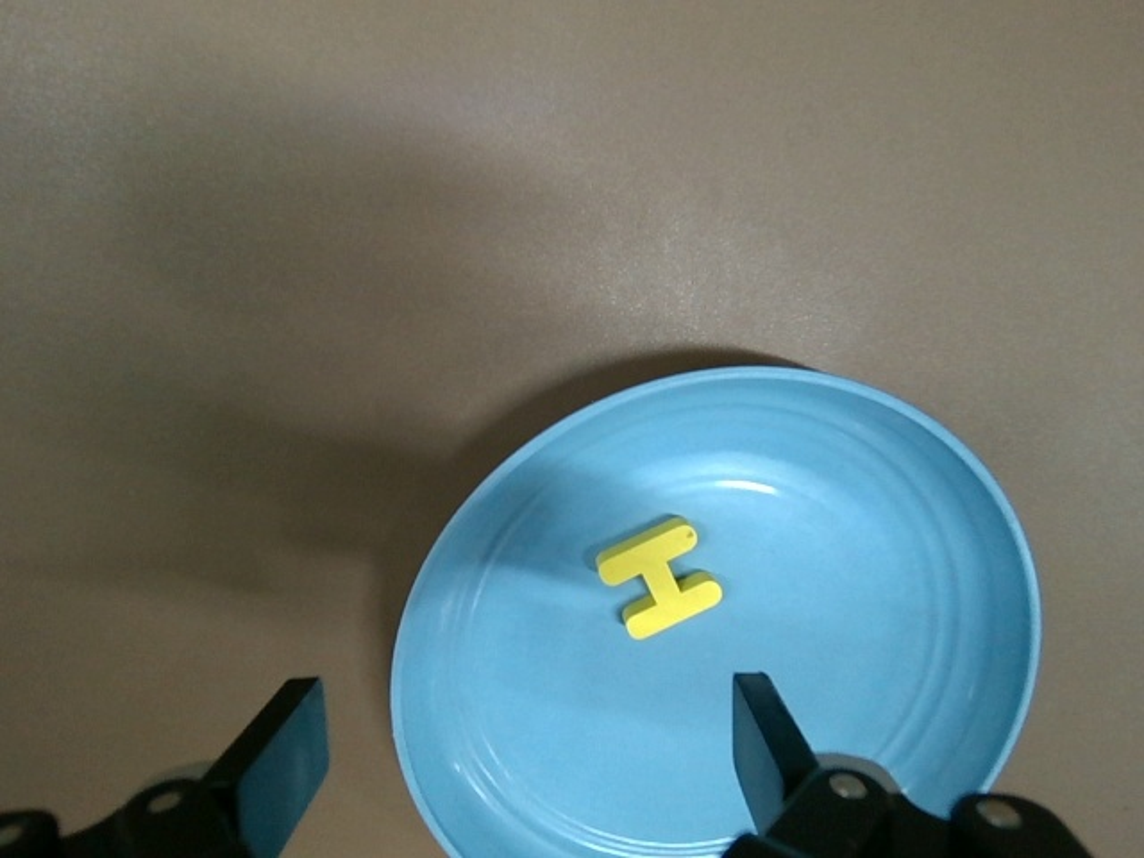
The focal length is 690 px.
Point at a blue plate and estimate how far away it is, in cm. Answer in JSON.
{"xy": [858, 538], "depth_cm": 21.9}
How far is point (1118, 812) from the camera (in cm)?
26.5
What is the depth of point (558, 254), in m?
0.193
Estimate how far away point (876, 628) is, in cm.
22.7
